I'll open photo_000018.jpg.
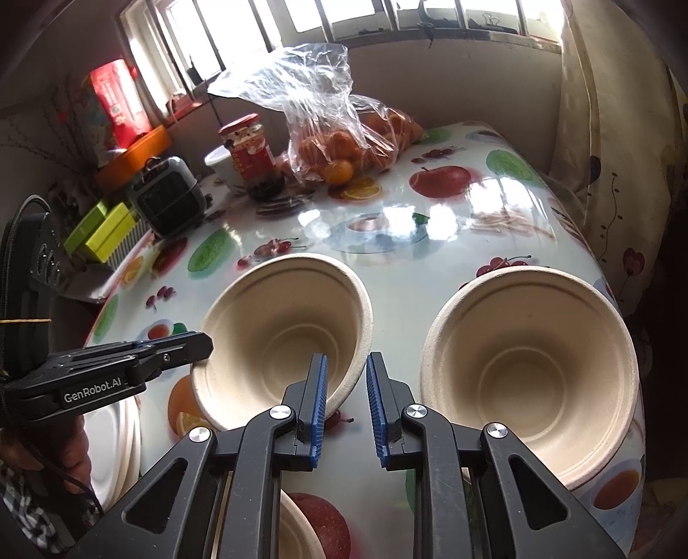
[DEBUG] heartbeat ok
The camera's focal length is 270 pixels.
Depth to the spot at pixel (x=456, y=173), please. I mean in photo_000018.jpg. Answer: 303 mm.
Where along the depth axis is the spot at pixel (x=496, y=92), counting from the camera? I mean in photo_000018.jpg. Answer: 356 mm.
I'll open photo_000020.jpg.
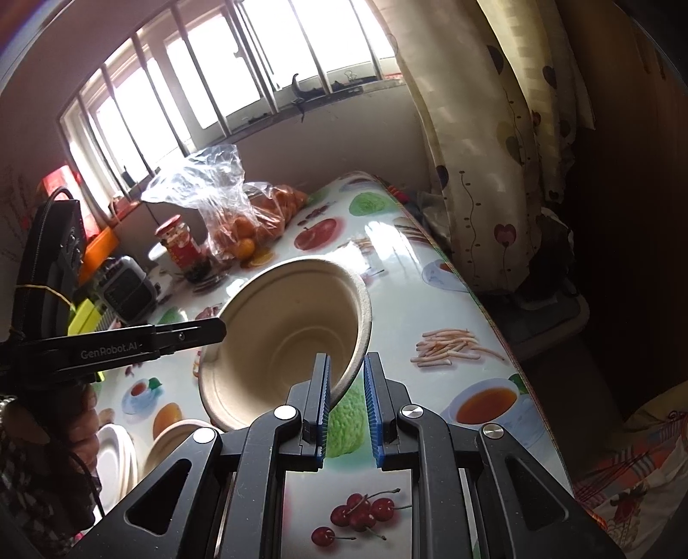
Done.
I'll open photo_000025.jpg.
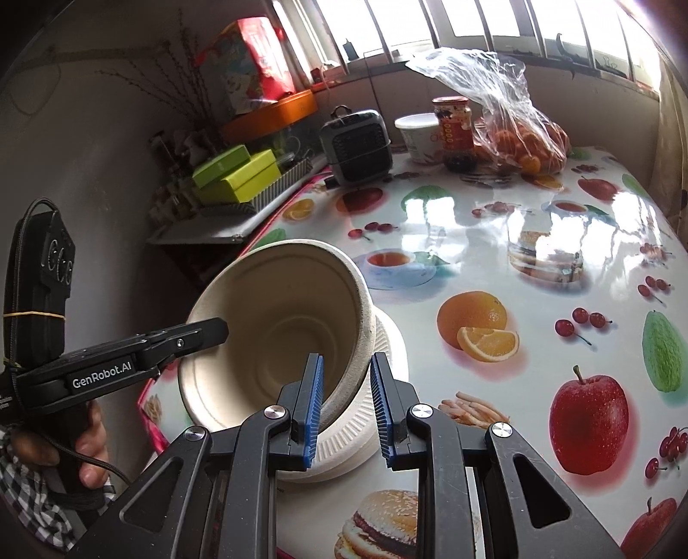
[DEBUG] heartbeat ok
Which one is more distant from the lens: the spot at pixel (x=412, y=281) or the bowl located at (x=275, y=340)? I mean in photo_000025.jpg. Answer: The spot at pixel (x=412, y=281).
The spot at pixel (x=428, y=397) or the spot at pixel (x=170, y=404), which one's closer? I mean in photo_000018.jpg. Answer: The spot at pixel (x=428, y=397).
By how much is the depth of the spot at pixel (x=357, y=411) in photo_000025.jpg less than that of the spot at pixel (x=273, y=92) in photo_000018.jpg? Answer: 150 mm.
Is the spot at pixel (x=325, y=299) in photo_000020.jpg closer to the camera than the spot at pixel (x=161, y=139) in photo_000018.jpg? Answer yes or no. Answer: Yes.
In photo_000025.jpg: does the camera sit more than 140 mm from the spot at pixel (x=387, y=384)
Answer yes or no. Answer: No.
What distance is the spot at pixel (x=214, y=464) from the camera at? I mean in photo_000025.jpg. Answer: 61 mm.
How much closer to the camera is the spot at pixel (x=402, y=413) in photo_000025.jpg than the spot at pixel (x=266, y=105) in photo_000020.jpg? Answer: 476 mm.
